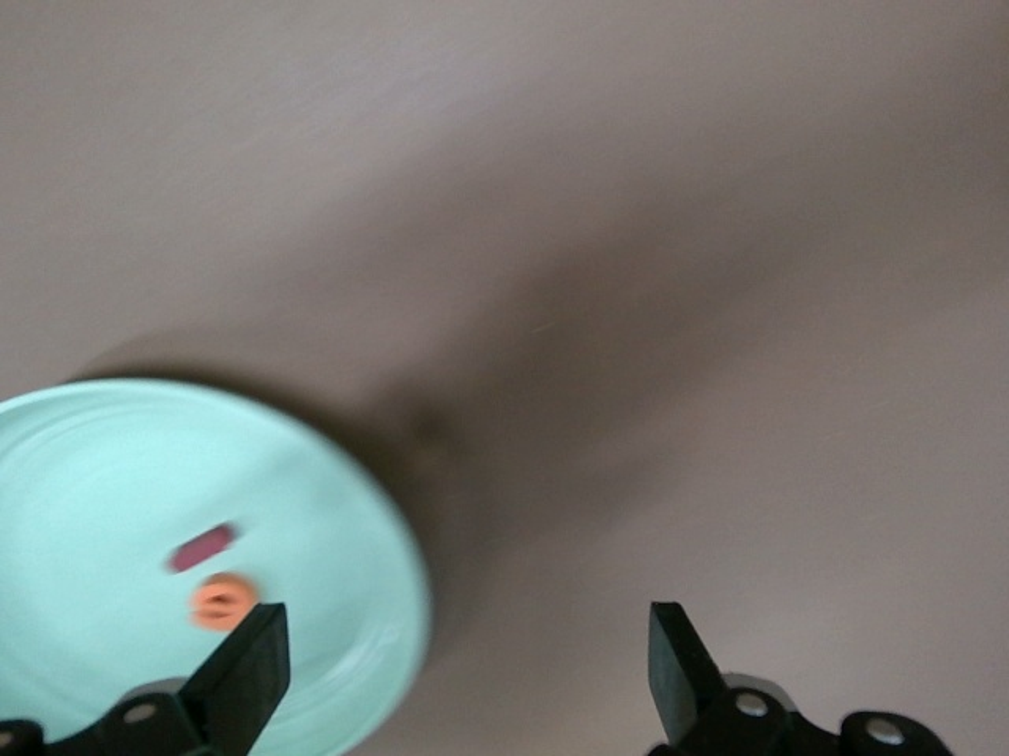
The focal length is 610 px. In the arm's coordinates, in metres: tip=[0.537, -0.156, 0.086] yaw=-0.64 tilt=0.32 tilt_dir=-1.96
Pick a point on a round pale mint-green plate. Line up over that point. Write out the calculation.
Round pale mint-green plate: at (123, 468)
Where the gripper would land: (464, 453)
Offset right in the picture ~ -0.128 m
Offset up in the picture ~ 0.007 m (measured in the arm's xy plane; from this camera angle, the point appears below the landing spot)
Picture right, in the arm's axes = (cos(yaw), sin(yaw)) = (cos(-0.64), sin(-0.64)) = (0.802, -0.597)
Picture up, in the arm's axes = (-sin(yaw), cos(yaw)) = (0.597, 0.802)
Move = offset right * picture right + offset up * picture up = -0.128 * (0.802, -0.597) + 0.007 * (0.597, 0.802) = (-0.098, 0.082) m
Goal = tip + move = (0.537, -0.156) + (-0.098, 0.082) = (0.439, -0.074) m
Distance to move = sqrt((-0.098)**2 + 0.082**2) = 0.128 m
Lined up before the move (within 0.02 m)? 0.128 >= 0.02, so no
